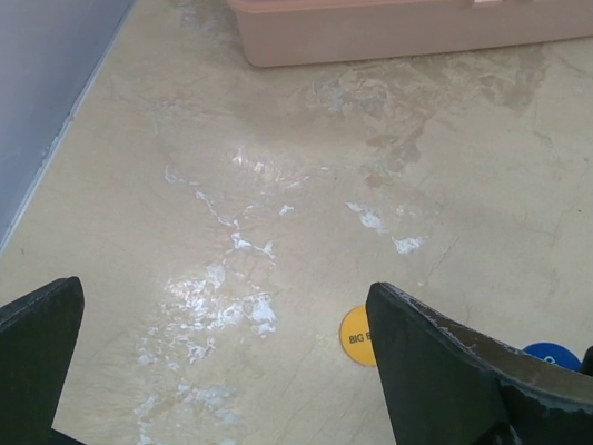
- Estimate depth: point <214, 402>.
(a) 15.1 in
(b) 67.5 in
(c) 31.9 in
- a
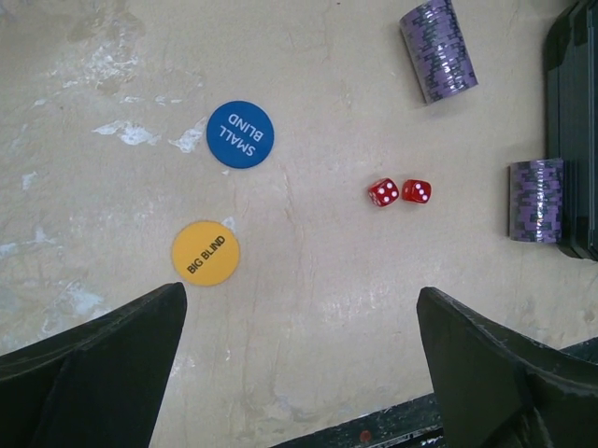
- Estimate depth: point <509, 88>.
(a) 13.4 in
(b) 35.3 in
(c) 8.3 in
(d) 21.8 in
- a
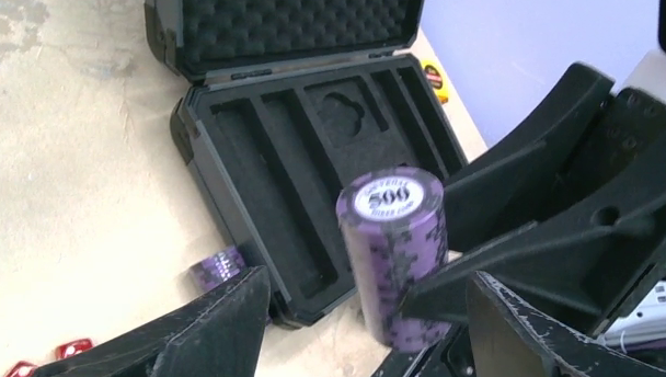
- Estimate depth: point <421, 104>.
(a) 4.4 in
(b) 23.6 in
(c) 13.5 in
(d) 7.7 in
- b
